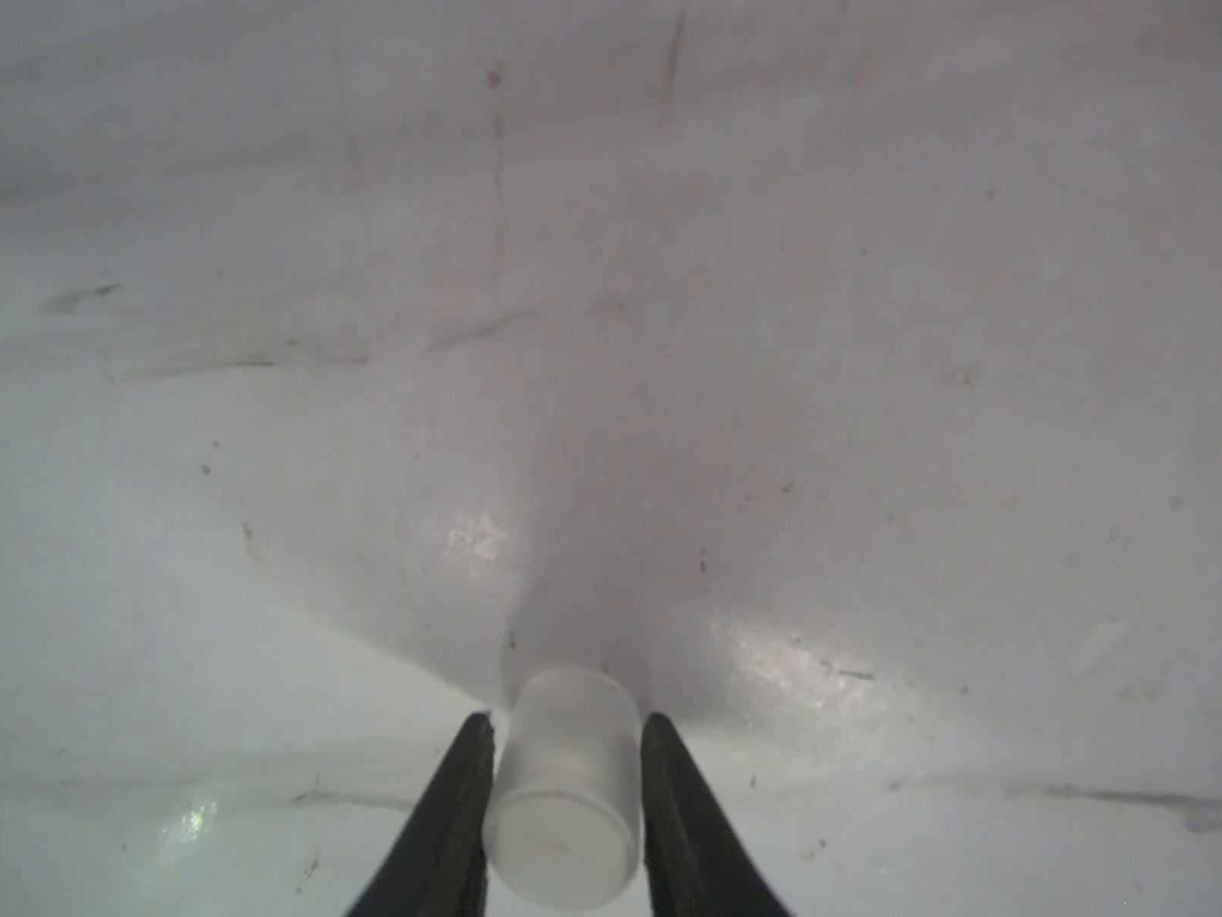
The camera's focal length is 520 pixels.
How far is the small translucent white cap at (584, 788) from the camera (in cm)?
8.2
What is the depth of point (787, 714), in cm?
9.4
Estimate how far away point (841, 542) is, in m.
0.083
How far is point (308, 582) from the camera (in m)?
0.101
